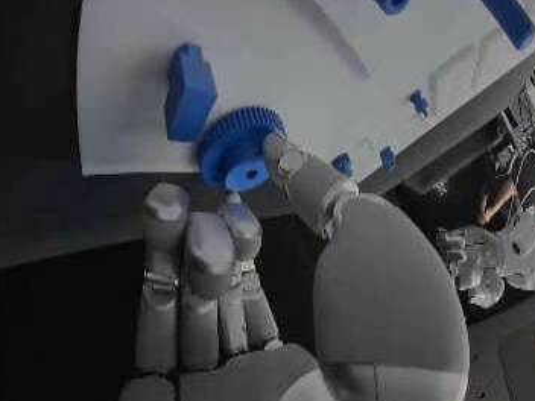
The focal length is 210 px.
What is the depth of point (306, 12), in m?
0.070
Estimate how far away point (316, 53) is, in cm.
9.2
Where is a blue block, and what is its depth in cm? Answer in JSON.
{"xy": [190, 85], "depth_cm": 5.6}
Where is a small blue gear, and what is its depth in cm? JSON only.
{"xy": [231, 152], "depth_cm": 11.4}
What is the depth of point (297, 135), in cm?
15.5
